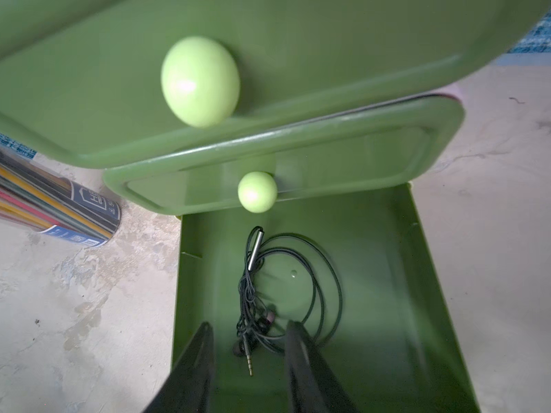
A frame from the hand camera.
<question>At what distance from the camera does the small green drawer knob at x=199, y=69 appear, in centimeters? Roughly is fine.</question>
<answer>7 centimeters</answer>
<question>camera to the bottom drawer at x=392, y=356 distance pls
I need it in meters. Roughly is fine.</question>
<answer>0.19 meters</answer>
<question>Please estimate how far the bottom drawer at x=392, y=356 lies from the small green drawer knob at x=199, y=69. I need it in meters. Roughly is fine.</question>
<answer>0.23 meters</answer>
